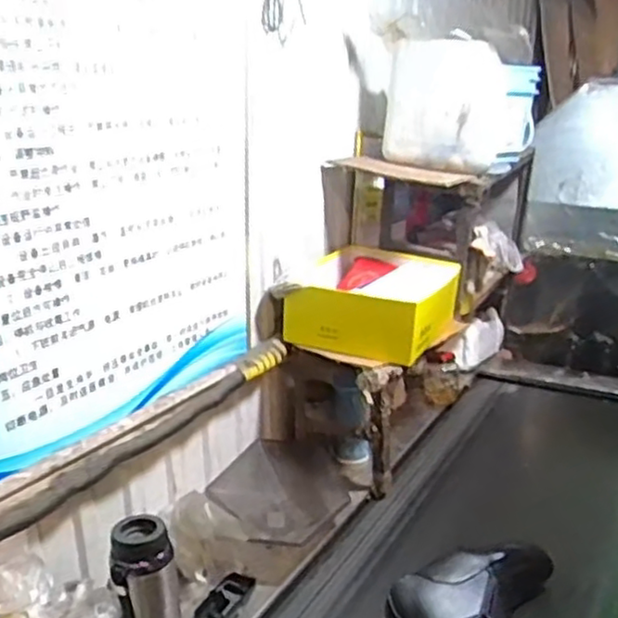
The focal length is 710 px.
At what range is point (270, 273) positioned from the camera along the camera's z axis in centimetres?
139.1

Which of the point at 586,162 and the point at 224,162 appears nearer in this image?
the point at 224,162

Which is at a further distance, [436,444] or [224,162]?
[436,444]

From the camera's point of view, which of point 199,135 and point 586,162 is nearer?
point 199,135

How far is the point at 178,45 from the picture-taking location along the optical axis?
1032 mm

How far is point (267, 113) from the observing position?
126.1 centimetres

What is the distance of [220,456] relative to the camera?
1357mm

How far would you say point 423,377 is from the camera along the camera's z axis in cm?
178.8

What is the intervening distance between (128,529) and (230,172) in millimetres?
604

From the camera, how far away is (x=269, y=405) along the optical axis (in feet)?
4.781

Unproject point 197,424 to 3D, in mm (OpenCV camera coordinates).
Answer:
(-202, 209, 1268)

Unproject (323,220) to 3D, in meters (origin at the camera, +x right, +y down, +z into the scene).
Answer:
(0.031, -0.188, 1.526)

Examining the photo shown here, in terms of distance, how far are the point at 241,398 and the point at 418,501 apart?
0.405 m

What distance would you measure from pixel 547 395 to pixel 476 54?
849mm

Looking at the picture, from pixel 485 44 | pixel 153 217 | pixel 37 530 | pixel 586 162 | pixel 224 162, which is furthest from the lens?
pixel 586 162

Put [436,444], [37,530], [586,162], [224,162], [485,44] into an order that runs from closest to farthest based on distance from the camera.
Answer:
[37,530] < [224,162] < [485,44] < [436,444] < [586,162]

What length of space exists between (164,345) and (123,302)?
0.423ft

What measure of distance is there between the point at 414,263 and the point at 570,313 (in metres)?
0.600

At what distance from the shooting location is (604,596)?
3.563 ft

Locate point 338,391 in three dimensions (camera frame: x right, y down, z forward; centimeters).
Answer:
(6.1, 17.4, 147.9)

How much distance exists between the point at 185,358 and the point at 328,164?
531 millimetres

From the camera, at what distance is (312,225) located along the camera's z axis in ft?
4.898

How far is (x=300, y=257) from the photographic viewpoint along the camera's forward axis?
1.472 meters
